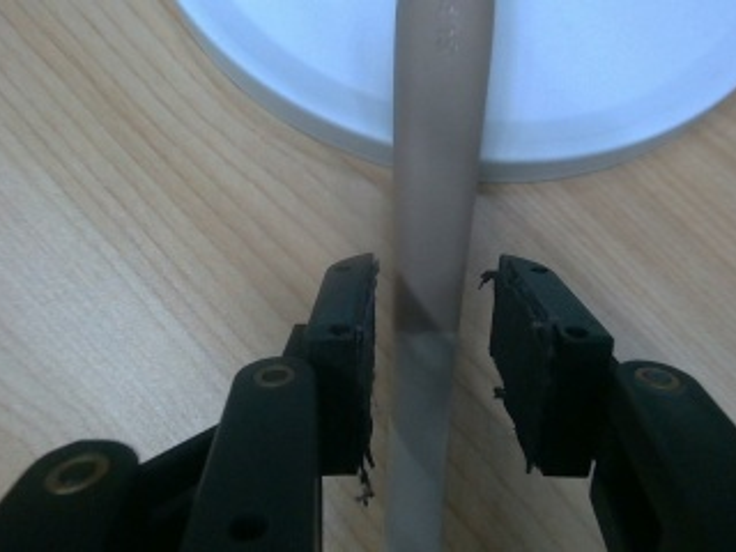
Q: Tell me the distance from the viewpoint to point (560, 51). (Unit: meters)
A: 0.137
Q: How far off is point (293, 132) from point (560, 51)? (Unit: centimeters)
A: 7.8
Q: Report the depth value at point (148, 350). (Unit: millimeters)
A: 127
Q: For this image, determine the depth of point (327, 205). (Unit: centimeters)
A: 13.6
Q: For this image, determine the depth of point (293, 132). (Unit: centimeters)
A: 14.1
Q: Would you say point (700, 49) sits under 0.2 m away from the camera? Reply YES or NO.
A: YES
